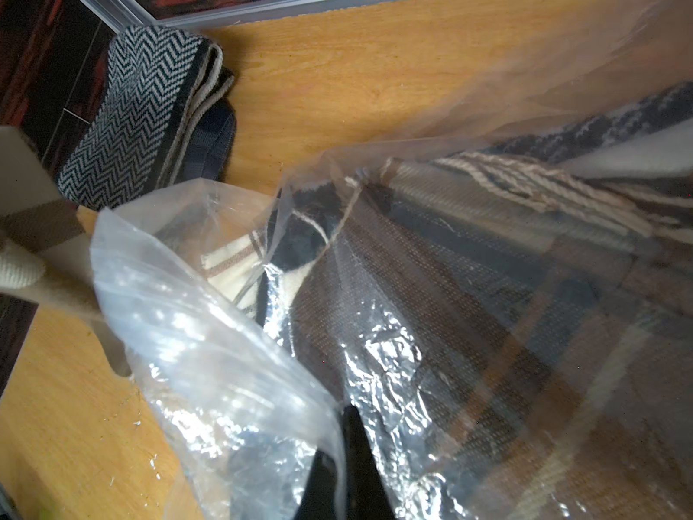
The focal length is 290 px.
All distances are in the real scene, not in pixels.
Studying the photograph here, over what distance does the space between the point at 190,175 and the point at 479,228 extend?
320 mm

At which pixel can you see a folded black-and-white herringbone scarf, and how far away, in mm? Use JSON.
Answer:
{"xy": [138, 112], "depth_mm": 337}

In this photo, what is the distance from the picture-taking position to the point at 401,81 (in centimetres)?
29.8

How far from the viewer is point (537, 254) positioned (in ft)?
0.459

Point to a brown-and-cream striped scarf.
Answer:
[475,279]

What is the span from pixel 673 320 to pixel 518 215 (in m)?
0.065

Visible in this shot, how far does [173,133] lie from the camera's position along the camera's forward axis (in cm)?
31.2

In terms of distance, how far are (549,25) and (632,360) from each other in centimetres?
27.1

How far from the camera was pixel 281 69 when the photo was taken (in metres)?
0.362

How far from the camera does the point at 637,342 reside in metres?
0.122

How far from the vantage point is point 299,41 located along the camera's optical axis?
1.183 feet

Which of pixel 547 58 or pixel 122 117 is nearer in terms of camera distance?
pixel 547 58

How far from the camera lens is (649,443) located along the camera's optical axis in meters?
0.115

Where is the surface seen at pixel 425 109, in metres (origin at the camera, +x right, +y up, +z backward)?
(0.075, 0.134, -0.282)

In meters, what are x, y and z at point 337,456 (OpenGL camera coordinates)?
(-0.003, -0.046, -0.073)

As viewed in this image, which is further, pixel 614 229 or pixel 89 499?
pixel 89 499

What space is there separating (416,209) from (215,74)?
1.050 ft

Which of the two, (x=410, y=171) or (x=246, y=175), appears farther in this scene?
(x=246, y=175)

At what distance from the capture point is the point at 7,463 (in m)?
0.396
